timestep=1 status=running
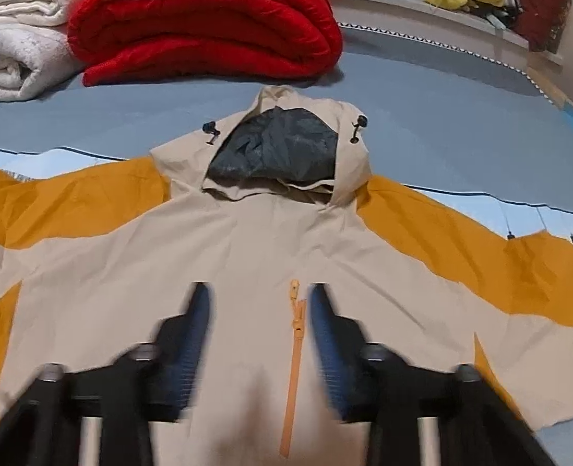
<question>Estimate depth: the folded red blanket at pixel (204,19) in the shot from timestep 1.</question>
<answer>475 mm</answer>
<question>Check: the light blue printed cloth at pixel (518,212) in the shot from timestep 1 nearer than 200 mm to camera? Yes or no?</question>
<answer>no</answer>
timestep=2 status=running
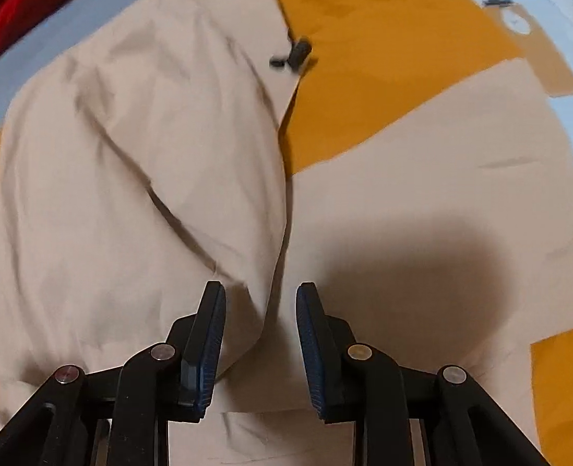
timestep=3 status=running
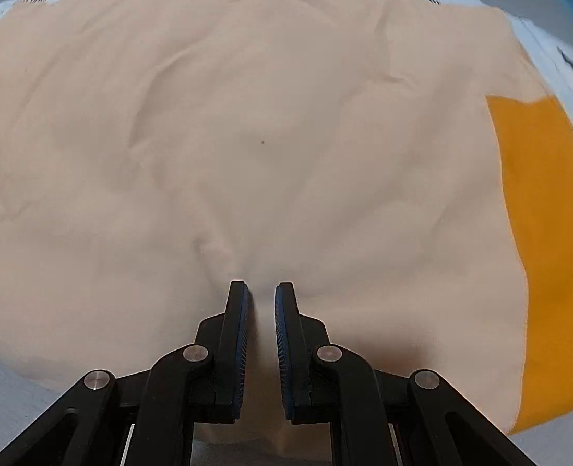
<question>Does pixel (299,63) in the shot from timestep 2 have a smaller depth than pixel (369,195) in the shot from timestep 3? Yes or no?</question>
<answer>no</answer>
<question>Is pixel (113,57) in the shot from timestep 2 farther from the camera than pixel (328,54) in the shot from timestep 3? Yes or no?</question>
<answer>yes</answer>
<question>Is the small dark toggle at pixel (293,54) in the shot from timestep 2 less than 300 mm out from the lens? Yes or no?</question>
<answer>yes</answer>
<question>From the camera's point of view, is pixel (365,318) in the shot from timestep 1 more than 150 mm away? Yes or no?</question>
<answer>yes</answer>
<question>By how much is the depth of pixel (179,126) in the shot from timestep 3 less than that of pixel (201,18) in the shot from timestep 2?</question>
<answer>45 mm</answer>
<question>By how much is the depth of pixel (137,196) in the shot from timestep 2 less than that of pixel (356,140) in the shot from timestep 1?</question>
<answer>156 mm</answer>
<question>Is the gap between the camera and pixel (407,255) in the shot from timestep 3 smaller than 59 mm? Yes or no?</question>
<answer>no</answer>
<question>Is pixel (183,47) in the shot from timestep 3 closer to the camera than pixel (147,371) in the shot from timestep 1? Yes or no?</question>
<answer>no</answer>
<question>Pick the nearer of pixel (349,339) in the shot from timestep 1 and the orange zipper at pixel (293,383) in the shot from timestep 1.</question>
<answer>pixel (349,339) in the shot from timestep 1</answer>
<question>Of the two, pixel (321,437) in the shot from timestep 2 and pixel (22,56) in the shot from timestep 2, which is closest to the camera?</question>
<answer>pixel (321,437) in the shot from timestep 2</answer>
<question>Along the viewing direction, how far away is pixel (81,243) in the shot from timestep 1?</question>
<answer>299 mm</answer>
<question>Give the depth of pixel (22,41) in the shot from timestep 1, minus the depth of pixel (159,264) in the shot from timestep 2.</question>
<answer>283 mm</answer>
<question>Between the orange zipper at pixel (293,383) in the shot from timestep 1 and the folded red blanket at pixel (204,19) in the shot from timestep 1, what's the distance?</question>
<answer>576 mm</answer>
